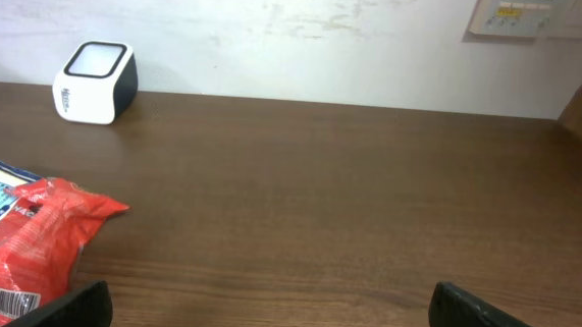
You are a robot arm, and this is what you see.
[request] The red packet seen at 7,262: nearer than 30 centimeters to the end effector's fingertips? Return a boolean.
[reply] True
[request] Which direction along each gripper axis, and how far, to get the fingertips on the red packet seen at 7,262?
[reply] Left by 18.0 centimeters, then down by 7.6 centimeters, then forward by 10.7 centimeters
